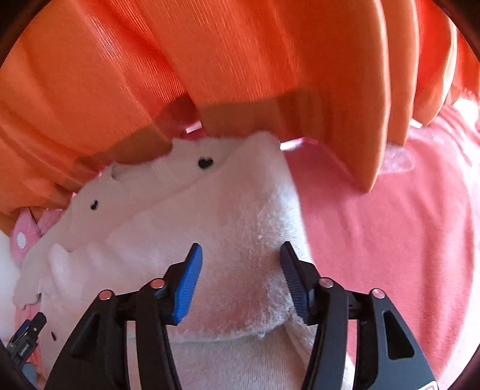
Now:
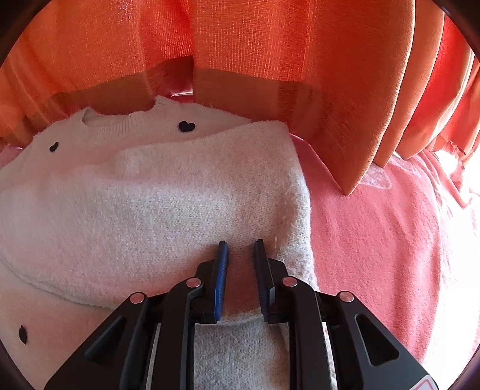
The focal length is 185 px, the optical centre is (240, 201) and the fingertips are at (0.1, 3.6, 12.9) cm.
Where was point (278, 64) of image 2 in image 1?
[268, 81]
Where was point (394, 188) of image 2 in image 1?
[417, 166]
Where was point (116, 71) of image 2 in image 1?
[125, 129]
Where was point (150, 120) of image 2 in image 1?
[172, 163]
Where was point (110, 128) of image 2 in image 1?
[139, 179]
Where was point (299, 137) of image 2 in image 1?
[314, 141]
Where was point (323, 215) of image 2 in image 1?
[344, 220]
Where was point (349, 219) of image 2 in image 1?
[371, 217]
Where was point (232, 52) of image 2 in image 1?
[221, 84]
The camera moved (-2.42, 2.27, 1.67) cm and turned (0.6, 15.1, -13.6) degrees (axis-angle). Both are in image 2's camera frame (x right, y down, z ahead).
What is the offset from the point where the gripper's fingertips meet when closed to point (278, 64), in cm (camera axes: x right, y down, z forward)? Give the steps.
Same point in image 1: (268, 81)
Lens distortion: noticeable, but triangulation still works here
Corrected for the turn = (268, 81) rotated by (-0.6, -15.1, 13.6) degrees = (246, 91)
Parallax in x = 246 - 278 = -32 px
Pixels from centre = 246 - 240 = 6 px
Depth = (focal length × move right - pixels from centre × move ahead) / parallax = (185 × (-2.42) - 6 × 1.67) / (-32) = (-447.7 - 10.02) / (-32) = -457.72 / (-32) = 14.3 cm
Right of the camera ≈ 3.7 cm
Down from the camera ≈ -13.5 cm
From the fingertips = (right, down, depth) - fingertips = (3.7, -13.5, 14.3) - (0.1, 3.6, 12.9) = (3.6, -17.1, 1.4) cm
Between the fingers? no
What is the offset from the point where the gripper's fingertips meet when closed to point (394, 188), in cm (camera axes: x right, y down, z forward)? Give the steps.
Same point in image 1: (417, 166)
Lens distortion: too large to triangulate
Depth ≈ 17.4 cm
Right of the camera ≈ 19.4 cm
Down from the camera ≈ -1.6 cm
From the fingertips = (right, down, depth) - fingertips = (19.4, -1.6, 17.4) - (0.1, 3.6, 12.9) = (19.3, -5.2, 4.5) cm
Between the fingers? no
